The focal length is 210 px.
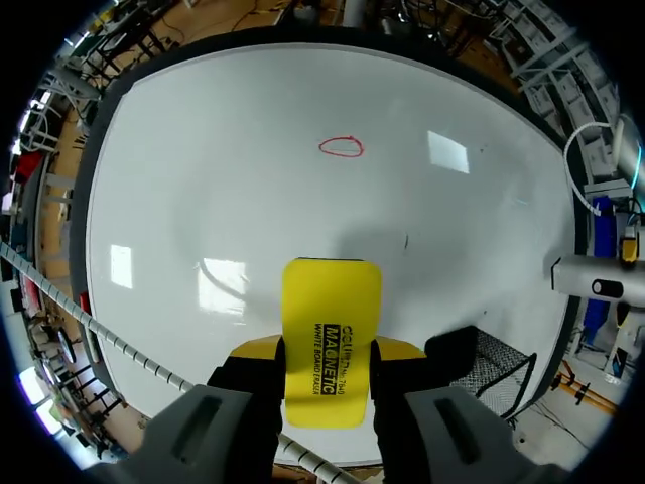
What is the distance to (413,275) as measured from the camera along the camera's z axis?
185 mm

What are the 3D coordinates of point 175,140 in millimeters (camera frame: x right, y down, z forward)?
(-171, -119, 171)

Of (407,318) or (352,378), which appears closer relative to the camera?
(352,378)

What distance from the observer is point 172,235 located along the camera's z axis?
0.17 metres

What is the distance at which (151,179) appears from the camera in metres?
0.17

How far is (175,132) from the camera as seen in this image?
0.558 ft

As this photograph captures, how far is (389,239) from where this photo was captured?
0.600 ft

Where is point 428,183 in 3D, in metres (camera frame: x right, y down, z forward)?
(0.098, -0.062, 0.183)

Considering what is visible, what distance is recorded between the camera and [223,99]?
172 millimetres

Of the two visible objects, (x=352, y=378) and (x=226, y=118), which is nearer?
(x=352, y=378)

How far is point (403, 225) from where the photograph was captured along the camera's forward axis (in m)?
0.18

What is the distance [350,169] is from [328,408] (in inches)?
7.11

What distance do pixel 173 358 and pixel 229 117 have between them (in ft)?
0.91

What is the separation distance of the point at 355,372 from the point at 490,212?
220 millimetres

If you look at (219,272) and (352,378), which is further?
(219,272)

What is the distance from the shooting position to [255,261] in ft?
0.58

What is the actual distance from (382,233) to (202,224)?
167 millimetres
